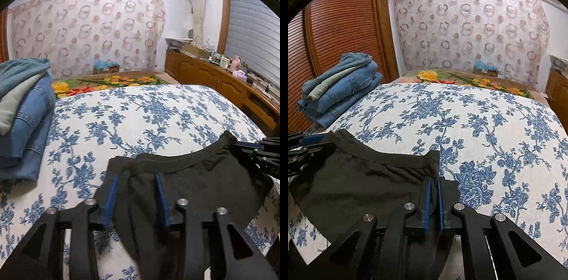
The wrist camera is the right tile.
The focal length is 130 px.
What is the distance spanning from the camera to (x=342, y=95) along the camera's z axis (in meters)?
0.269

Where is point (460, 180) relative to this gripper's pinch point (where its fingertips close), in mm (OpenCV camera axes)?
(31, 2, 24)

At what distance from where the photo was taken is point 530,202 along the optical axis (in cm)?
11.3

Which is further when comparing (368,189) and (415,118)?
(415,118)

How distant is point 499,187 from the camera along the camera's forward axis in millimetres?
136

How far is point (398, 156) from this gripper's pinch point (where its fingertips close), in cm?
6.6

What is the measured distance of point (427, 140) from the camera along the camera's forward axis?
0.203 m

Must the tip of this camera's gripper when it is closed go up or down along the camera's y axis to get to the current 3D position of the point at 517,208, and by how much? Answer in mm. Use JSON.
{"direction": "down", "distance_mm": 30}

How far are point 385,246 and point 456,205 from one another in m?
0.049

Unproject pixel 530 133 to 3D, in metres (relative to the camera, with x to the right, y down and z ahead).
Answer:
(0.178, -0.014, 0.189)

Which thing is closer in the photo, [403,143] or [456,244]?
[456,244]

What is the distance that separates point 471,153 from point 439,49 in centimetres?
194.7

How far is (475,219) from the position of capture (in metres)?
0.063

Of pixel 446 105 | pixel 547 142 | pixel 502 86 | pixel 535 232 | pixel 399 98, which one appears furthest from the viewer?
pixel 502 86

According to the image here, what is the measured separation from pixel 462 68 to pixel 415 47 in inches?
30.65

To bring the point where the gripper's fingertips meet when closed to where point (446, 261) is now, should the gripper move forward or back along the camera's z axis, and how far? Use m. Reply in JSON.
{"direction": "back", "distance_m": 0.041}

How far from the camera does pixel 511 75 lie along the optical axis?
1432 millimetres

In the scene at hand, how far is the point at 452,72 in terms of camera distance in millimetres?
1205

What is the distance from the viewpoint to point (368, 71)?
31.8 cm

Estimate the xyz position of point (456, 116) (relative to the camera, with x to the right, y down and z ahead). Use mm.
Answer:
(51, -43, 238)

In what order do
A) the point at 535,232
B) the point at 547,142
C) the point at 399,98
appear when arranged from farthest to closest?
1. the point at 399,98
2. the point at 547,142
3. the point at 535,232

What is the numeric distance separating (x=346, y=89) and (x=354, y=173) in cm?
22.5

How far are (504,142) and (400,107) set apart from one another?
0.214 metres

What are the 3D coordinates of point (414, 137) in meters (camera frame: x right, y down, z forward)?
(-0.020, -0.004, 0.210)

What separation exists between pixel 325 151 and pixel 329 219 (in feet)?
0.357

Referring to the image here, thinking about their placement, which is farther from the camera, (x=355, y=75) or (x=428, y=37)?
(x=428, y=37)

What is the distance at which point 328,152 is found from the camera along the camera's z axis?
17.9cm
